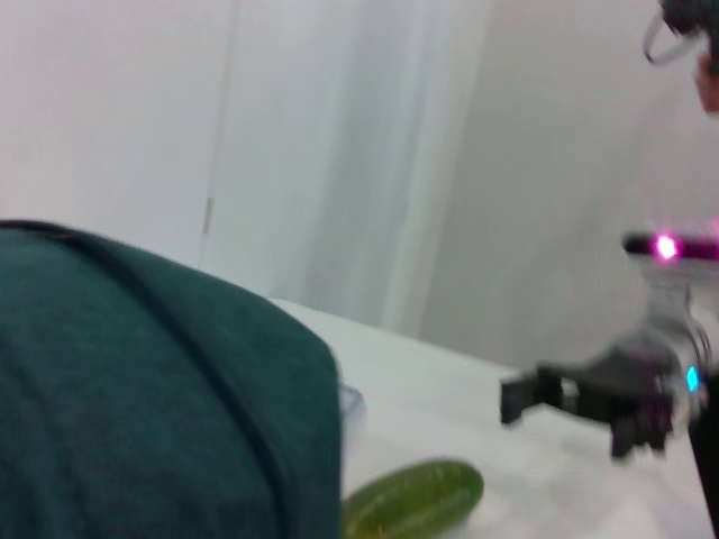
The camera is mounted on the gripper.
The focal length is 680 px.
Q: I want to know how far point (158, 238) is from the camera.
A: roughly 71.9 centimeters
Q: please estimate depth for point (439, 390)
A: roughly 77.6 centimeters
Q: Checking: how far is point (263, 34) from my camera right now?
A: roughly 79.7 centimeters
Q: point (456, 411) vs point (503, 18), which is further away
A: point (503, 18)
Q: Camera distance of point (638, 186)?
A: roughly 155.7 centimeters
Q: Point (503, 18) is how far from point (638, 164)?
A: roughly 46.1 centimeters
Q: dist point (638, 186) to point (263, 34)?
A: roughly 106.9 centimeters
